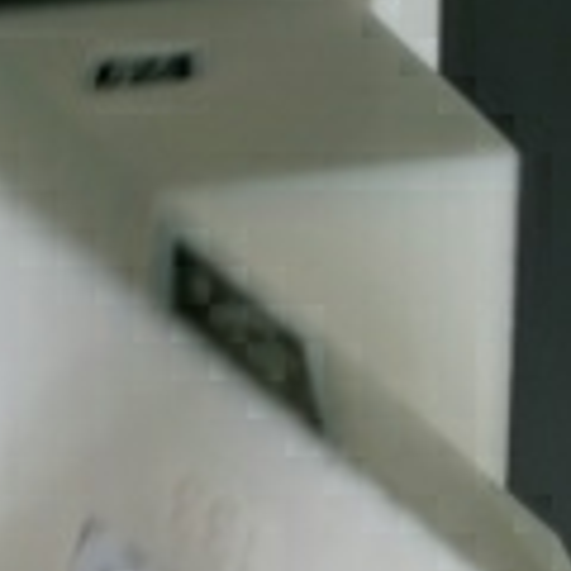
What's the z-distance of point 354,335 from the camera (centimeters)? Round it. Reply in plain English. The camera is separated from point 354,335 by 12 centimeters.
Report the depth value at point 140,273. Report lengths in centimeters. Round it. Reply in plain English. Measured from the camera, point 140,273 is 8 centimeters away.
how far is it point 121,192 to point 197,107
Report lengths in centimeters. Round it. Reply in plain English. Straight-line distance, point 121,192 to point 197,107: 4 centimeters.
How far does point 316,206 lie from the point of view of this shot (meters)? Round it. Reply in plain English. The distance between the lens and point 316,206 is 0.12 meters.
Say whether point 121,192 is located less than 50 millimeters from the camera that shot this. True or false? false
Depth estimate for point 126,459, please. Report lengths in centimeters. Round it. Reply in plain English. Measured from the camera, point 126,459 is 8 centimeters away.
